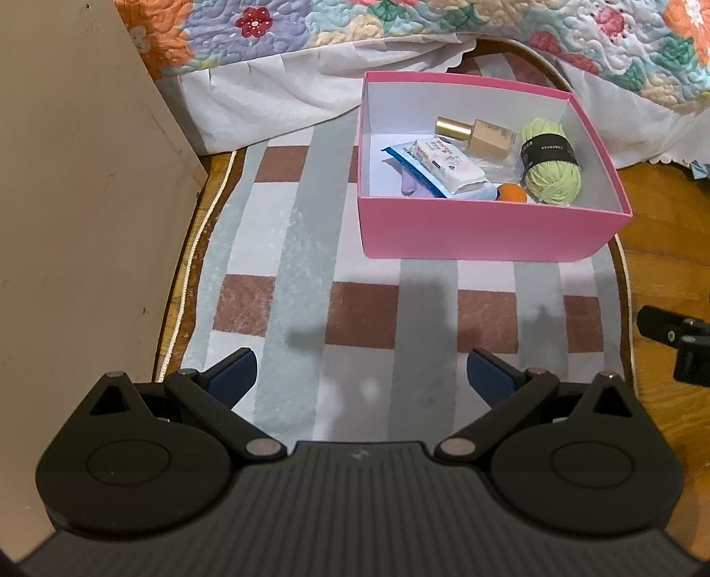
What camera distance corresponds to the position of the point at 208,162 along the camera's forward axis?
17.69 inches

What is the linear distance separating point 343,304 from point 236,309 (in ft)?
0.389

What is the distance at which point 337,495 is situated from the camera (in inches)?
1.87

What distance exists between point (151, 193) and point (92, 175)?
9.4cm

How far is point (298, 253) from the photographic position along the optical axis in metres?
0.370

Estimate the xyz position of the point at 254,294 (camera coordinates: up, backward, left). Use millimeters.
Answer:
(-23, -352, 113)

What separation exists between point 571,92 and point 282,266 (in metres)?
0.449

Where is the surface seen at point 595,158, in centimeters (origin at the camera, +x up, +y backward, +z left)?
(13.7, -30.1, -28.1)

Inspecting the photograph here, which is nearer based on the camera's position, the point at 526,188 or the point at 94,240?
the point at 94,240

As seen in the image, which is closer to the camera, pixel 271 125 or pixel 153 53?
pixel 153 53

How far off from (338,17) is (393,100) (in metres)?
0.146

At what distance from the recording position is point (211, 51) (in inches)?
12.64

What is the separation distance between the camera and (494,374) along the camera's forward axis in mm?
111

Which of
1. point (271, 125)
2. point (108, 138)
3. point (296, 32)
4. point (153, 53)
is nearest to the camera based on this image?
point (108, 138)

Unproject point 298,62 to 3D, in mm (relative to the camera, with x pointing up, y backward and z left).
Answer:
(289, -380, 80)

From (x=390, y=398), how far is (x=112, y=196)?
0.336 metres

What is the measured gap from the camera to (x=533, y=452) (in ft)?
0.175

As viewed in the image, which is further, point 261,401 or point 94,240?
point 261,401

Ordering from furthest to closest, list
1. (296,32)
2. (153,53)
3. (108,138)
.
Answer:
(296,32) → (153,53) → (108,138)

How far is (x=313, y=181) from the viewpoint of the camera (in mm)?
410

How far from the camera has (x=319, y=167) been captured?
42.1cm

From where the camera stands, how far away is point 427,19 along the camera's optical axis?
333mm

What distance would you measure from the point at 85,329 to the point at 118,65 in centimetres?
25.7
